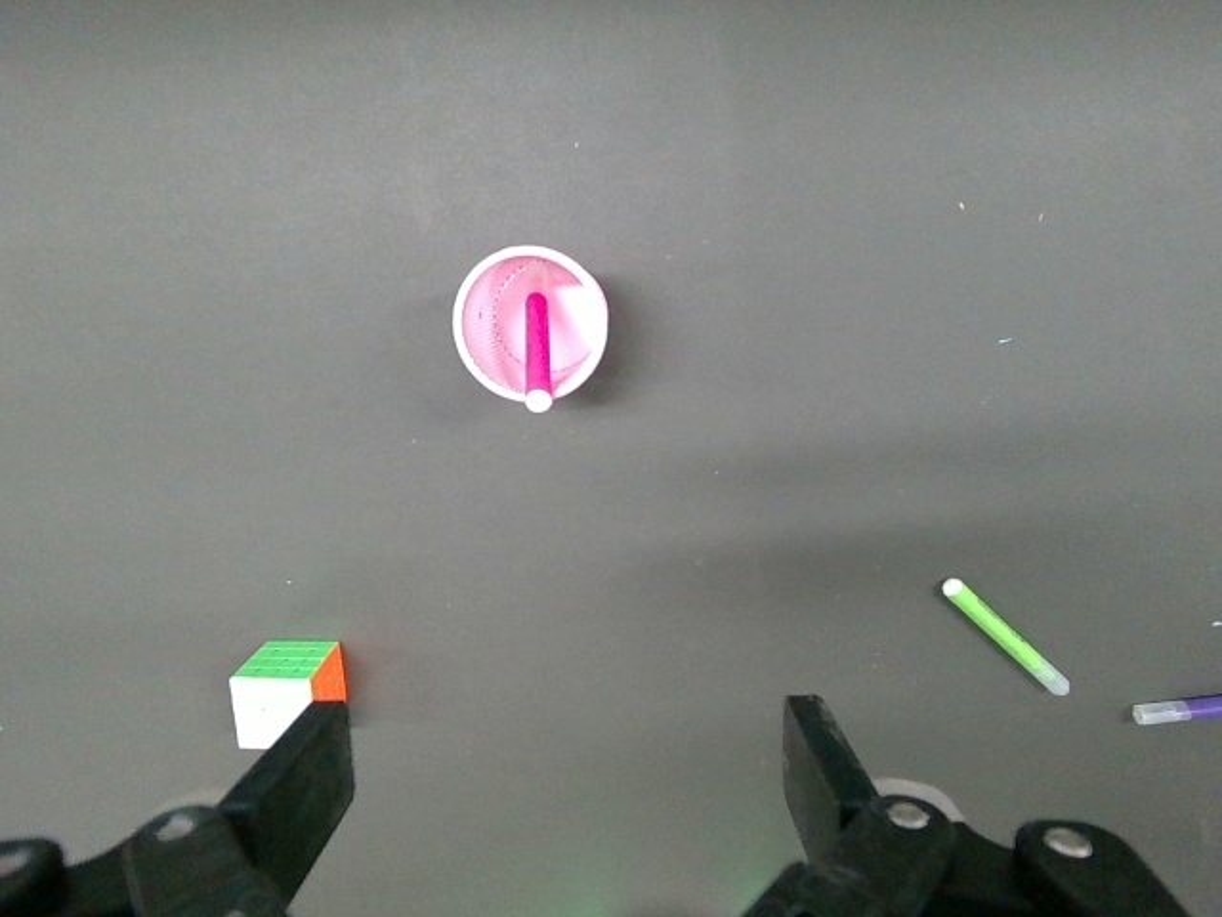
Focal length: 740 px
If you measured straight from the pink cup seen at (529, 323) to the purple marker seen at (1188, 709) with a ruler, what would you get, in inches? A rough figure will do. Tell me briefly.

About 23 inches.

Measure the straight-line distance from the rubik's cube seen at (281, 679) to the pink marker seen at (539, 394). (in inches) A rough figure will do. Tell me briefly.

About 12 inches.

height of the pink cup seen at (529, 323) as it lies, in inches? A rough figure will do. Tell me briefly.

It's 4 inches tall.

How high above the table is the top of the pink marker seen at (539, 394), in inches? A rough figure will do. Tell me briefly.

Its top is 5 inches up.

